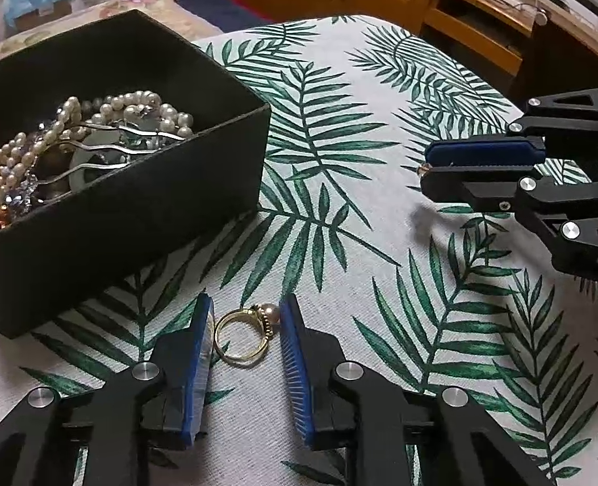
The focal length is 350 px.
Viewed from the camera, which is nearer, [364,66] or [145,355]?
[145,355]

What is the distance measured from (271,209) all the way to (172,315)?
0.067 m

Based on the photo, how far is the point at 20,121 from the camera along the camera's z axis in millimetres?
142

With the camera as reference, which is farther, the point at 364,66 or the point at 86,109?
the point at 364,66

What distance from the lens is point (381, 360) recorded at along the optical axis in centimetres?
13.2

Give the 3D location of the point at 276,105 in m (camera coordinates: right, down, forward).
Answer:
(-0.012, -0.085, 0.206)

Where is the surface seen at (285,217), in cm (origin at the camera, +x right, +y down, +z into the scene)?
(-0.6, -1.2, 16.1)

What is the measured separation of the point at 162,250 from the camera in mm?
134

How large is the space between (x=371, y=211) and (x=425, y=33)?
125.6 centimetres

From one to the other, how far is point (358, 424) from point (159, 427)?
4.3cm

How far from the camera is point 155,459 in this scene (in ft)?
0.315

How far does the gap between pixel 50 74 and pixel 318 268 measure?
17.7 centimetres

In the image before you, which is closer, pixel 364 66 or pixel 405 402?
pixel 405 402

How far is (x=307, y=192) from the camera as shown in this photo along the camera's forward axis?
0.563 ft

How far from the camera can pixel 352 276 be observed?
151mm

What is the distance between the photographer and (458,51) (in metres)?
1.168

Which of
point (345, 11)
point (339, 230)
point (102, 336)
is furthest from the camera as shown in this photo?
point (345, 11)

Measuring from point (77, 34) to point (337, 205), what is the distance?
169 millimetres

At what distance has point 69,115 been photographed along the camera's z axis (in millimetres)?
125

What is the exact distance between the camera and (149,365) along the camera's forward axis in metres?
0.079

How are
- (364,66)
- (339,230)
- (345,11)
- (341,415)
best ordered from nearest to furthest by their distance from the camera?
(341,415)
(339,230)
(364,66)
(345,11)

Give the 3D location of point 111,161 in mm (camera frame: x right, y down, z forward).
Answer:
(-83, -36, 136)
